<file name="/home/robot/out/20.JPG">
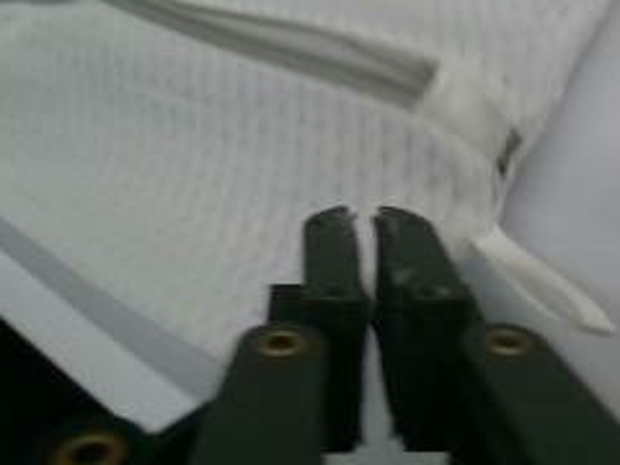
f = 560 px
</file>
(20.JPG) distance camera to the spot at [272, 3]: 9.0 inches
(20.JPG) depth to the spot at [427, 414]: 3.0 inches
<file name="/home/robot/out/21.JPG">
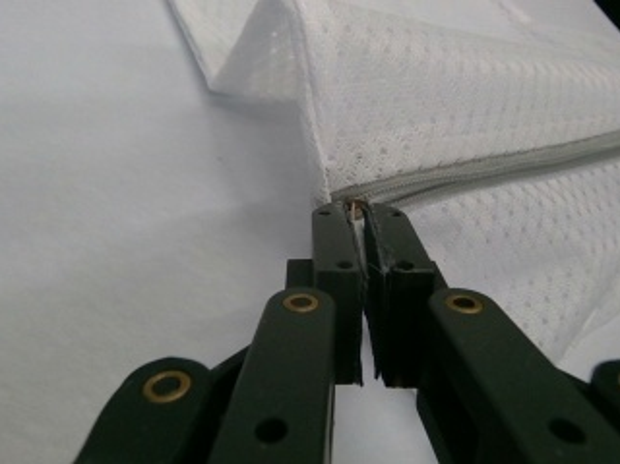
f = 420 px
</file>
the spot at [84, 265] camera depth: 4.5 inches
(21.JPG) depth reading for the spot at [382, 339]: 3.2 inches
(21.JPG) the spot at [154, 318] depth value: 4.5 inches
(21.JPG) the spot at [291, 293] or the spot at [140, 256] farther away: The spot at [140, 256]
